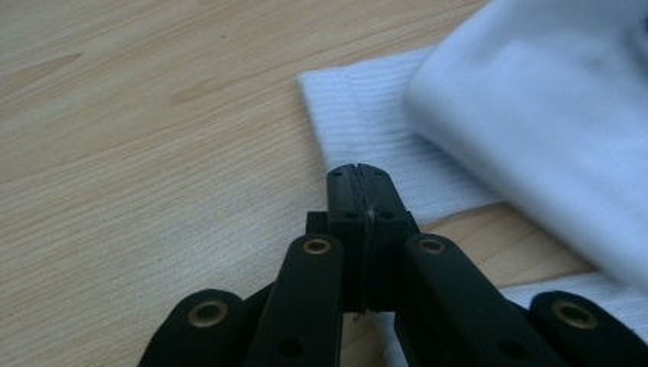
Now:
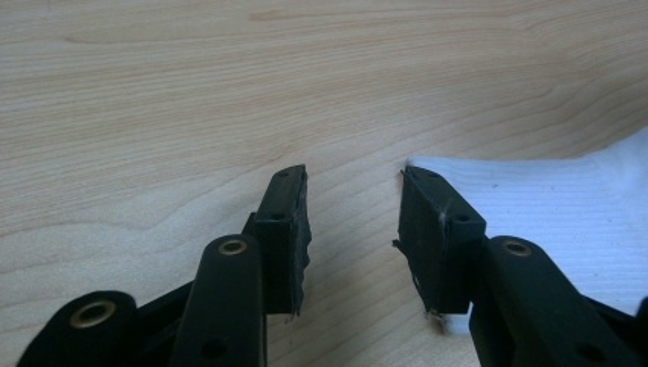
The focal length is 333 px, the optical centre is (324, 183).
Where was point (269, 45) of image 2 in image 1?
[195, 138]
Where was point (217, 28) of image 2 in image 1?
[134, 127]
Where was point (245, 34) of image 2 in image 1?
[166, 128]
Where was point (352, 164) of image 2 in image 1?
hidden
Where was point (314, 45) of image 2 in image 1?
[252, 124]
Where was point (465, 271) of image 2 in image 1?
on the gripper
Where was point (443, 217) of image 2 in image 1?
on the gripper
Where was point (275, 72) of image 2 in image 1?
[202, 180]
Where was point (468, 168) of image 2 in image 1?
hidden
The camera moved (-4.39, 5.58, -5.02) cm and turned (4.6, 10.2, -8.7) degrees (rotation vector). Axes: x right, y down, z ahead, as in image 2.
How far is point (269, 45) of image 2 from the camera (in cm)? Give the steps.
Same point in image 1: (195, 138)
Lens distortion: small
With the camera's turn undone = (195, 138) rotated by (-4.6, -10.2, 8.7) degrees = (130, 137)
Disparity in x = 130 − 269 = -139 px
Pixels from centre = 130 − 324 = -194 px
Depth = (focal length × move right − pixels from centre × move ahead) ÷ disparity = (333 × (-4.39) − (-194) × (-5.02)) ÷ (-139) = (-1461.87 − 973.88) ÷ (-139) = -2435.75 ÷ (-139) = 17.5 cm
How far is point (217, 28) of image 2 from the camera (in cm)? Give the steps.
Same point in image 1: (134, 127)
Lens distortion: small
With the camera's turn undone = (134, 127) rotated by (-4.6, -10.2, 8.7) degrees = (60, 113)
Disparity in x = 60 − 217 = -157 px
Pixels from centre = 60 − 324 = -264 px
Depth = (focal length × move right − pixels from centre × move ahead) ÷ disparity = (333 × (-4.39) − (-264) × (-5.02)) ÷ (-157) = (-1461.87 − 1325.28) ÷ (-157) = -2787.15 ÷ (-157) = 17.8 cm
